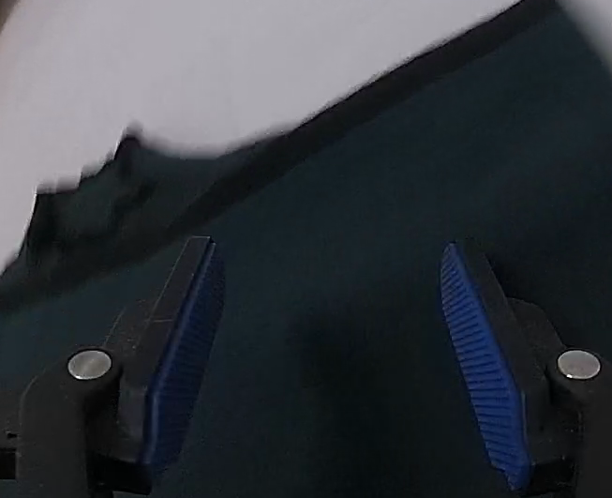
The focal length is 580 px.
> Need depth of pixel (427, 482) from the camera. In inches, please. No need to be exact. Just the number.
6
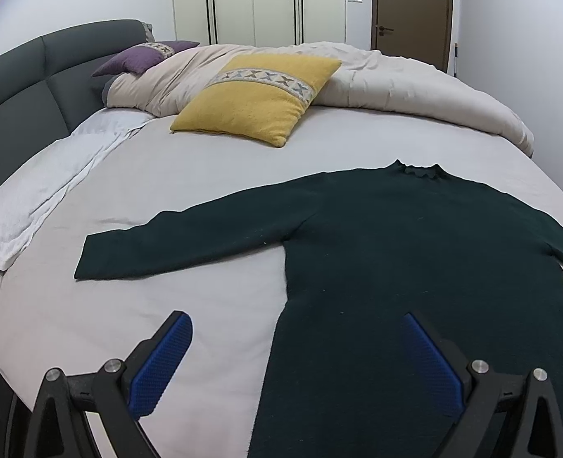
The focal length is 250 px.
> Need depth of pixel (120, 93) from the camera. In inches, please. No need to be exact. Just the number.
32
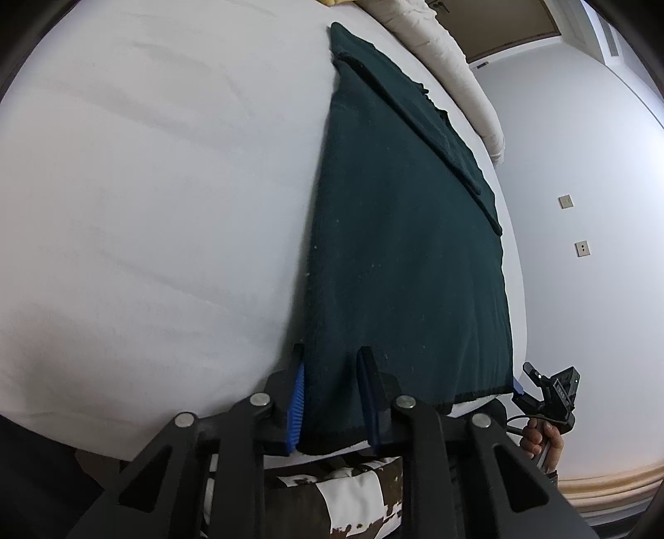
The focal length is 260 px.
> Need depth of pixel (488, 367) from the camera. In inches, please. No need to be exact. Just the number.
11
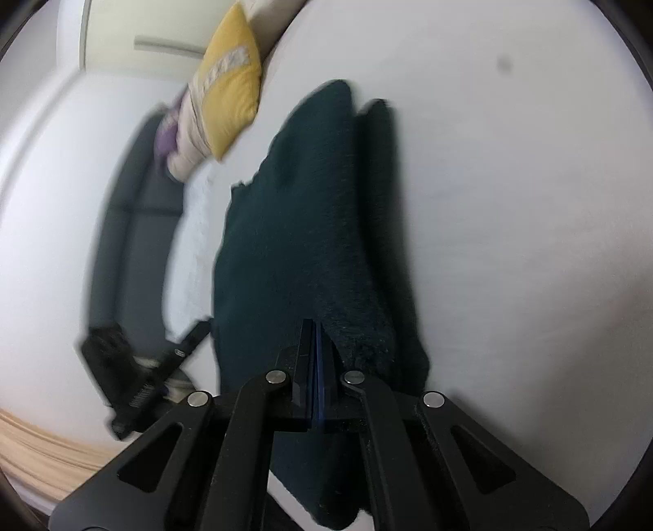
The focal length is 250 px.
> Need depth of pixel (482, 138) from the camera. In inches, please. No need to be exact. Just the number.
4
